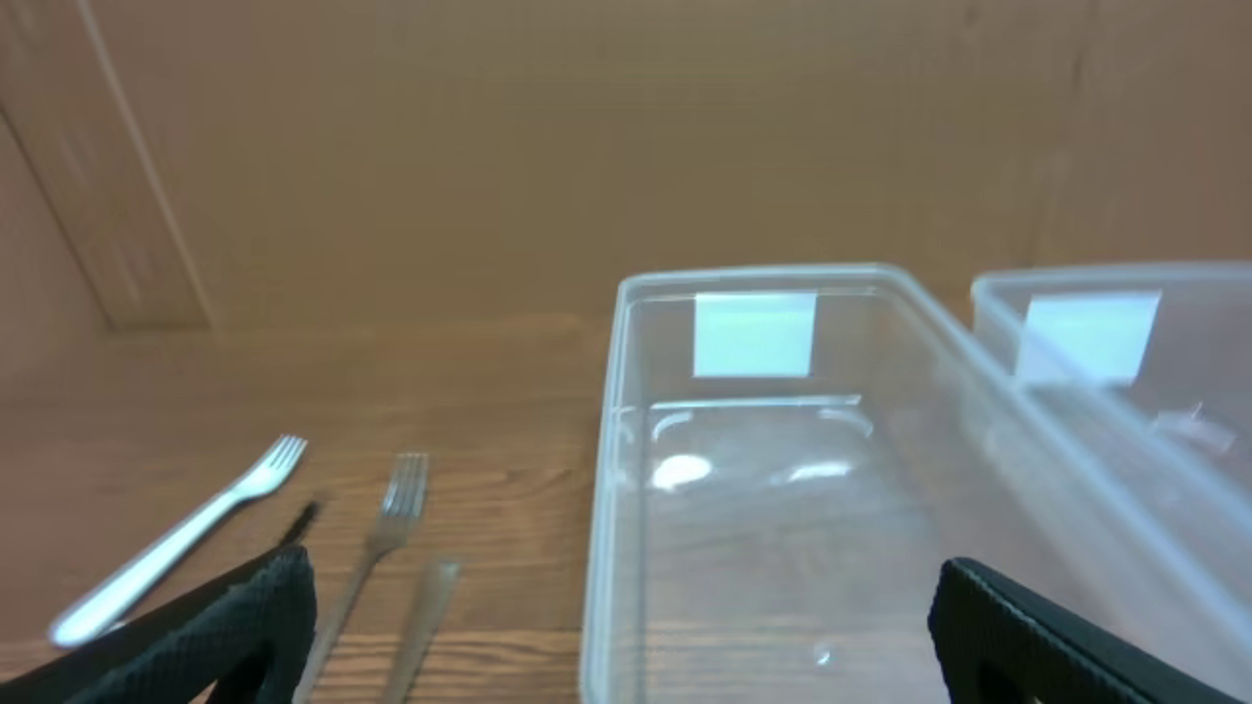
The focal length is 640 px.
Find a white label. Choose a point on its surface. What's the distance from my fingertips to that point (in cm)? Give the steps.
Where the fingertips would meet: at (622, 579), depth ~ 9.5 cm
White label: at (754, 333), depth ~ 43.5 cm
Forward = object depth - fingertip depth = 43.5 - 9.5 = 34.0 cm
Right of the fingertips ~ 8.7 cm
Down from the fingertips ~ -4.8 cm
Total distance = sqrt(forward**2 + right**2 + down**2) = sqrt(34.0**2 + 8.7**2 + (-4.8)**2) = 35.4 cm
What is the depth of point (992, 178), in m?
0.57
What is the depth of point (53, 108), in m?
0.53
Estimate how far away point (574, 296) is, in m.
0.62
